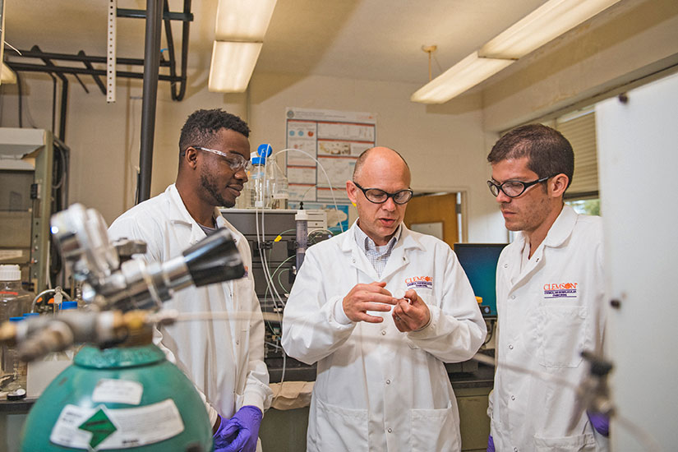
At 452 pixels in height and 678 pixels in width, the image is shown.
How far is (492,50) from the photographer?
122 inches

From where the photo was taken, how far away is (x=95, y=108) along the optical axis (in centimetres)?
430

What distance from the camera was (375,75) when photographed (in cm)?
474

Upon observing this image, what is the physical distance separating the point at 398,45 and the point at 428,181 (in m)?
1.45

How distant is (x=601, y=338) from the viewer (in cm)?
128

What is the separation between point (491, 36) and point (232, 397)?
3.54 metres

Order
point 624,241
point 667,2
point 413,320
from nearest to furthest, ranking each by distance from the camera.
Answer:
point 624,241, point 413,320, point 667,2

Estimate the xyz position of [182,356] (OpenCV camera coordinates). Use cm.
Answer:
(-43, 35, 133)

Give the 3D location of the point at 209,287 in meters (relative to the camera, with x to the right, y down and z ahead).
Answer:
(-0.37, 0.18, 1.41)

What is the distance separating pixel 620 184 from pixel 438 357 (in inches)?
39.9

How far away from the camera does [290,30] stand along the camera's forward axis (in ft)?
12.4

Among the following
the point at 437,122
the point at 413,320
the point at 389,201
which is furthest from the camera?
the point at 437,122

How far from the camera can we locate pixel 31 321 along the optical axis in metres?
0.44

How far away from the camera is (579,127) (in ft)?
13.3

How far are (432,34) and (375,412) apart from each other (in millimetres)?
3234

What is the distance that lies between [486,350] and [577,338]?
1107 millimetres

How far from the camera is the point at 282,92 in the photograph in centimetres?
466

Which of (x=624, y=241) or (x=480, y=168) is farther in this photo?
(x=480, y=168)

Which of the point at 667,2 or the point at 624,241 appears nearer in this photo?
the point at 624,241

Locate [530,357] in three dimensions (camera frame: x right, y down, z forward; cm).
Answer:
(53, 36, 136)

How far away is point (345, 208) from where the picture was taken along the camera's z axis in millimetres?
4730

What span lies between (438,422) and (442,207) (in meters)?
4.09
